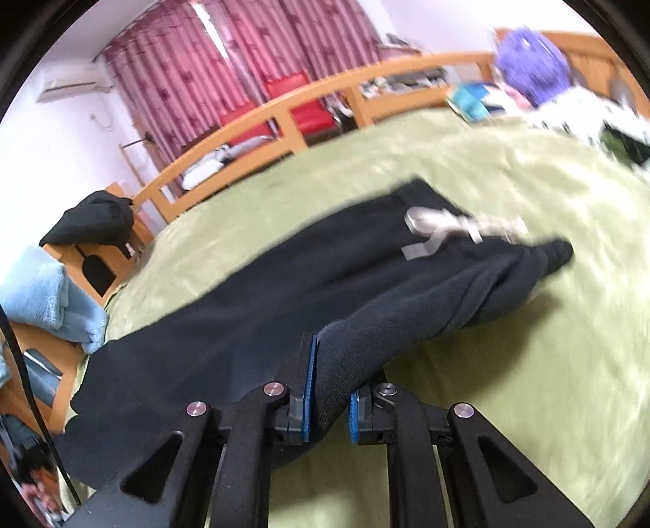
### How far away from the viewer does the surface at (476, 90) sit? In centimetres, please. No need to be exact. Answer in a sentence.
Along the camera's viewing axis, the surface at (476, 90) is 61 cm out.

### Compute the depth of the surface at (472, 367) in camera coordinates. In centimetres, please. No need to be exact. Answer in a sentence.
The surface at (472, 367) is at a depth of 17 cm.

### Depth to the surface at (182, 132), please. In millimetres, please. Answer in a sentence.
Along the camera's viewing axis, the surface at (182, 132) is 1922 mm out.

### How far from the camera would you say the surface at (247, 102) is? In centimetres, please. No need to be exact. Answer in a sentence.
The estimated depth of the surface at (247, 102) from the camera is 185 cm.

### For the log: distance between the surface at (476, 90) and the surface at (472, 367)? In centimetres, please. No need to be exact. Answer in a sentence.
As the crow flies, the surface at (476, 90) to the surface at (472, 367) is 93 cm.

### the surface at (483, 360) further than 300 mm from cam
nope

